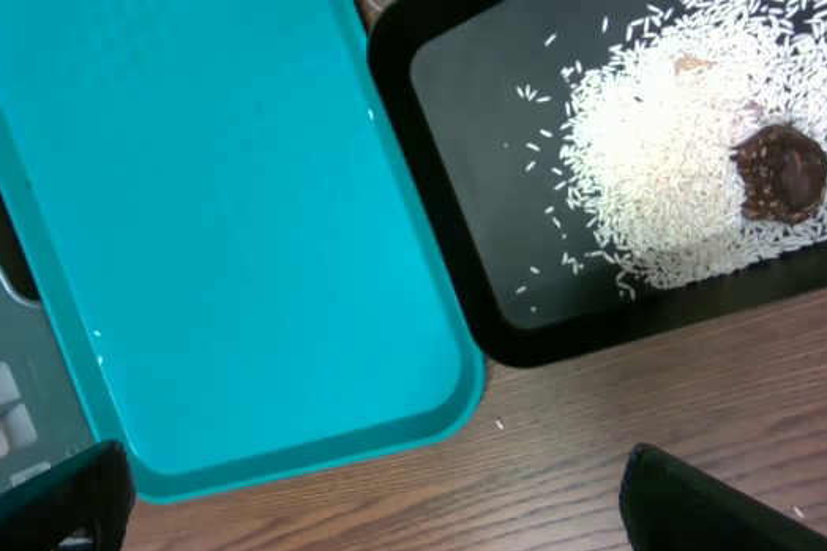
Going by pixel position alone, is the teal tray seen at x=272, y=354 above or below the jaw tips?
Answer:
Above.
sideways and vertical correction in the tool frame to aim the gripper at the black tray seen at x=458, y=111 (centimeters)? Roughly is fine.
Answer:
4 cm right; 4 cm up.
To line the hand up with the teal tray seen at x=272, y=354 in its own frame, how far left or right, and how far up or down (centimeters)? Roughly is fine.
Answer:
7 cm left; 11 cm down.
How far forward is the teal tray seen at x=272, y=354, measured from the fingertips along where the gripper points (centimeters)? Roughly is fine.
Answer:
22 cm.
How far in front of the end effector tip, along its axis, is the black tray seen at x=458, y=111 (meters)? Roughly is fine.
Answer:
0.22 m.
